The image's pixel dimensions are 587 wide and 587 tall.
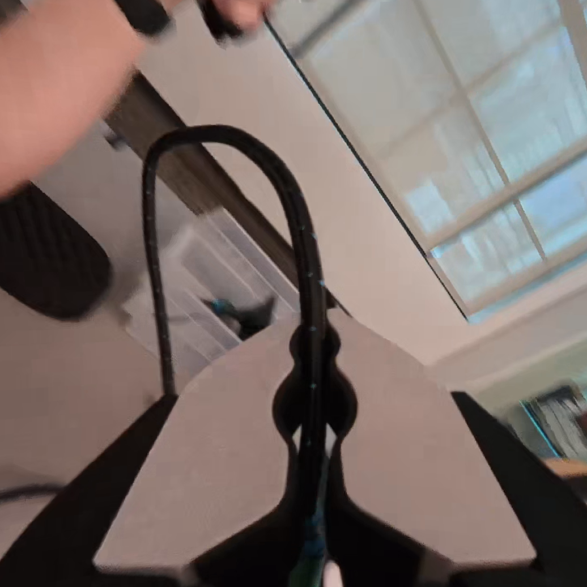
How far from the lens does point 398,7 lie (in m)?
2.614

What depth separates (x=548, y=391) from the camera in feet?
11.038

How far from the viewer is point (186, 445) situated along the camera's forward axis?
3.23 inches

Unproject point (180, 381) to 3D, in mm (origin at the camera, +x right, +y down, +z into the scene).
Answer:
(-129, 106, 533)

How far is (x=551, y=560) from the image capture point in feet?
0.190

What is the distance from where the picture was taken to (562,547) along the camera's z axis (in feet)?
0.195

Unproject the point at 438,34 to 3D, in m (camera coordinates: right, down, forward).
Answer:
(0.824, -1.406, 2.668)

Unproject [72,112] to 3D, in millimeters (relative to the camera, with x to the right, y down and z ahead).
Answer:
(-171, -138, 391)

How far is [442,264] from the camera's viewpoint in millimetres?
3379

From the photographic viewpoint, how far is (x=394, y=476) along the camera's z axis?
7.3cm

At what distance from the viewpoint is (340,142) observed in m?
2.910

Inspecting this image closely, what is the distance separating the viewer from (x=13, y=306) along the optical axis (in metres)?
0.419
